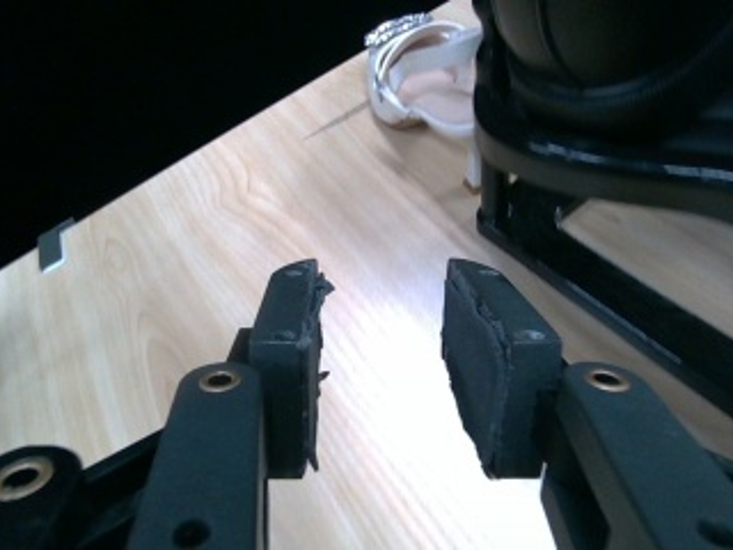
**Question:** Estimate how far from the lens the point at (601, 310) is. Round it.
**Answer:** about 11 in

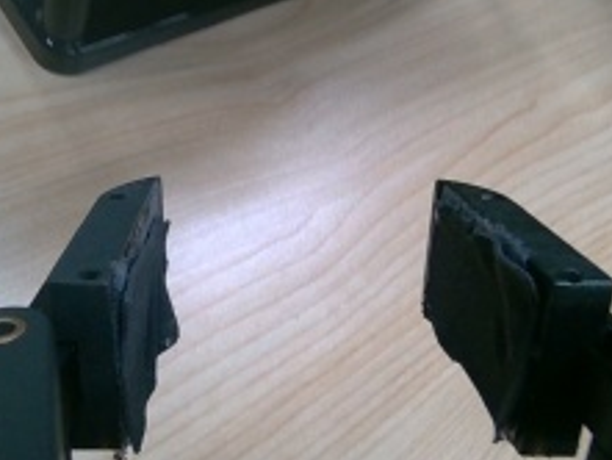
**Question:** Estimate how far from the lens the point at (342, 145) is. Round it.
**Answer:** about 10 in

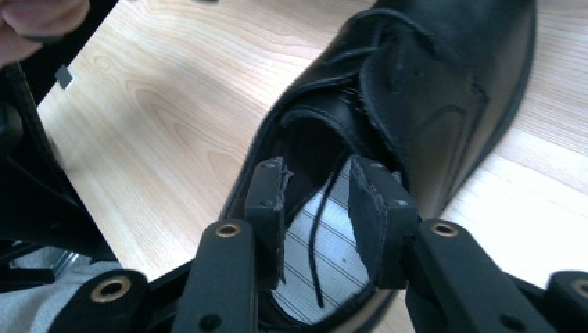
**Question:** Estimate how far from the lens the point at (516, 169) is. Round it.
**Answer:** about 7 in

